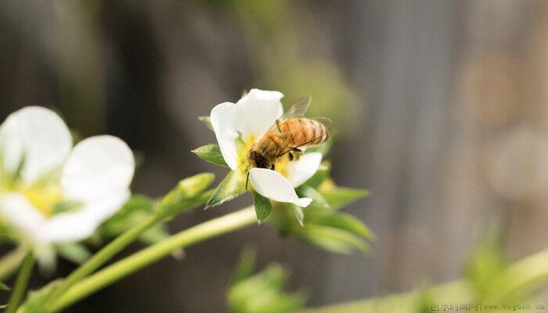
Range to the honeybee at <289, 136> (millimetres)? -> 147 millimetres
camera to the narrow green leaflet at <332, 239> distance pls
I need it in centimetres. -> 17.0 centimetres
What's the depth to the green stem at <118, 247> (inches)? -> 5.2 inches
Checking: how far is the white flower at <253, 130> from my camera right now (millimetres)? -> 146 millimetres
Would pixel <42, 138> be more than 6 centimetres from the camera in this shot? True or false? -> true
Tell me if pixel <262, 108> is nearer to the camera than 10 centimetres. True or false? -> false
